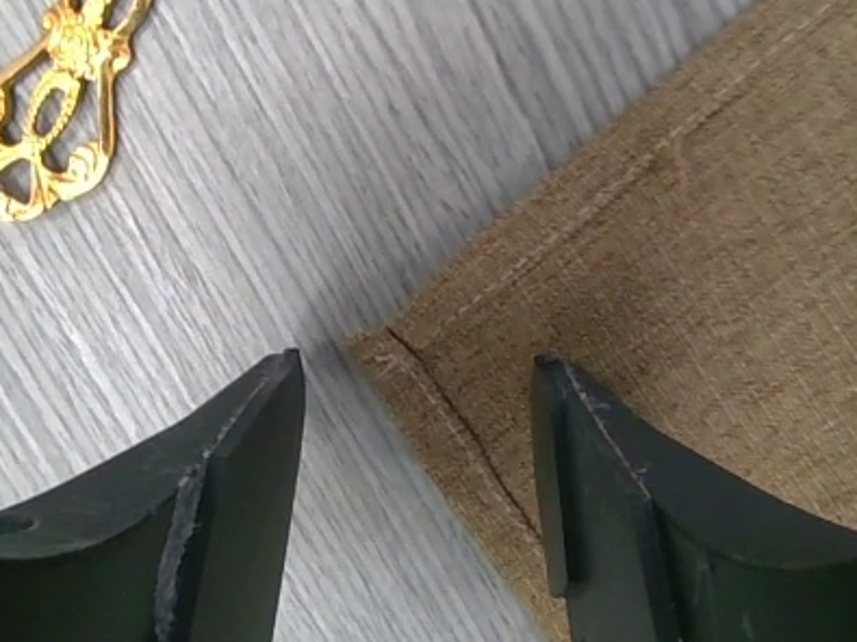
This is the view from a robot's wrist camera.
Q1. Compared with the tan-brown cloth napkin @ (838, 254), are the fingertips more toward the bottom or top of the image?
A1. Bottom.

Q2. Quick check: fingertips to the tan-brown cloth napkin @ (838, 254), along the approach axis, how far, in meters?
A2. 0.015 m.

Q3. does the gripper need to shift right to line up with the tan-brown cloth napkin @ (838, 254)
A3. Yes.

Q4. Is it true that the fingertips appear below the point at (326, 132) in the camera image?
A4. Yes.

